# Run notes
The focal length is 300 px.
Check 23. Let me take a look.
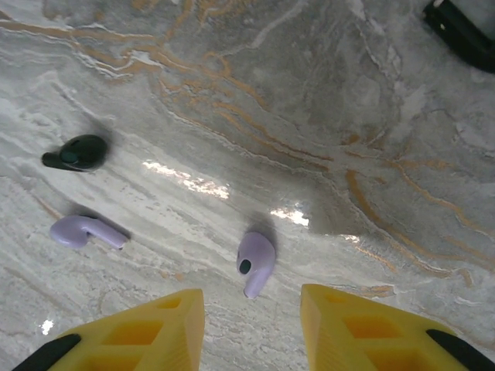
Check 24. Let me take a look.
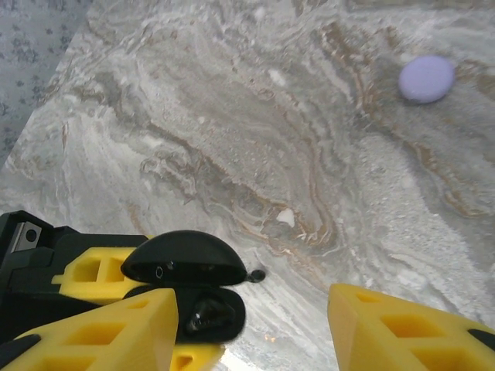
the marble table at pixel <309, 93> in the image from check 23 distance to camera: 9.2 cm
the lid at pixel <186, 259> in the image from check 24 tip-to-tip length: 4.1 cm
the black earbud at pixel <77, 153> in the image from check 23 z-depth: 10.4 cm
